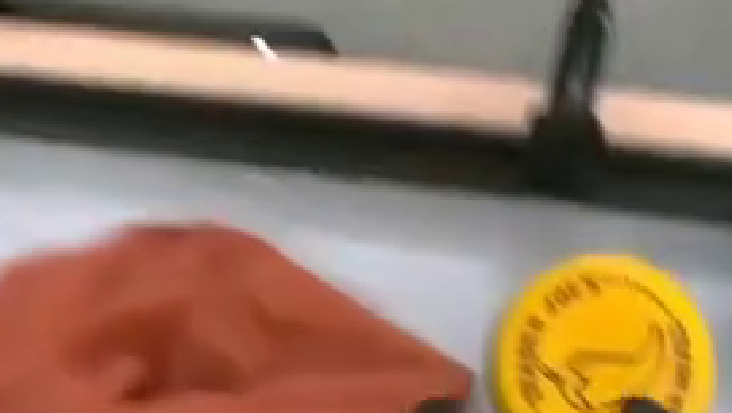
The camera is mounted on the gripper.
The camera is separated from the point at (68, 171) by 338 mm.
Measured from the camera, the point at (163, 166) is 332 mm away.
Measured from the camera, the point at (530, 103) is 303 mm away.
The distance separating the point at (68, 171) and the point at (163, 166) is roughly 36 mm.
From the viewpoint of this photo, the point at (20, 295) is 307 mm away.
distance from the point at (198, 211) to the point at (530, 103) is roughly 125 mm
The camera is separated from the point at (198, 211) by 325 mm.
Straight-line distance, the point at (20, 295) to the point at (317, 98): 121 mm.
